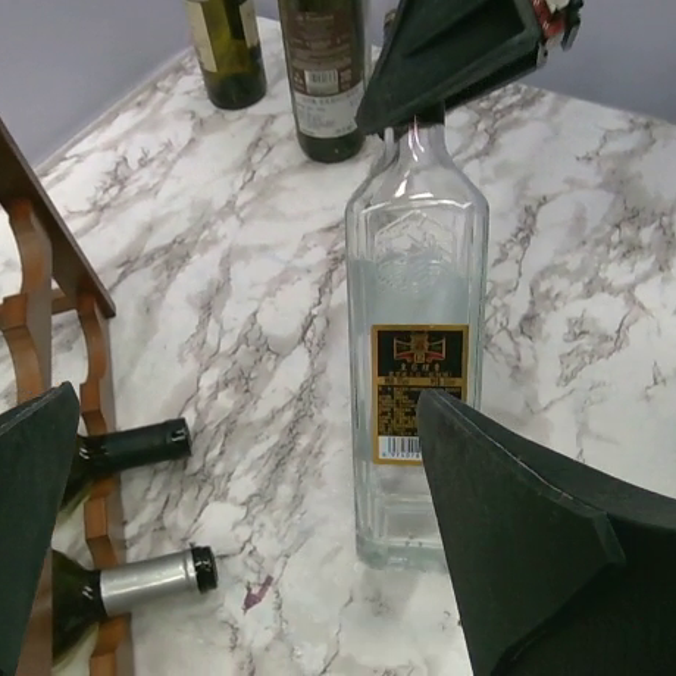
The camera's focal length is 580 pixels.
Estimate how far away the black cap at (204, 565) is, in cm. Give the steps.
Physical span ~ 2.6 cm
Edges: (202, 547), (209, 590)
Span in pixels = sqrt((209 - 202)**2 + (590 - 547)**2) = 44 px
Depth = focal length * physical span / span in pixels = 580 * 2.6 / 44 = 34.3 cm
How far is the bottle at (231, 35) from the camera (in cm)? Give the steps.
Physical span ~ 7.2 cm
Edges: (193, 43), (258, 31)
Span in pixels = sqrt((258 - 193)**2 + (43 - 31)**2) = 66 px
Depth = focal length * physical span / span in pixels = 580 * 7.2 / 66 = 63.3 cm
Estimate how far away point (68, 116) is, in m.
0.70
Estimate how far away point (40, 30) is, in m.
0.63
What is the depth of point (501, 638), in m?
0.10
